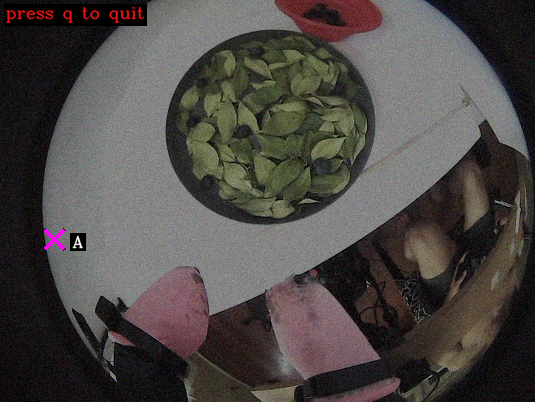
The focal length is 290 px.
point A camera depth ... 12.0 centimetres
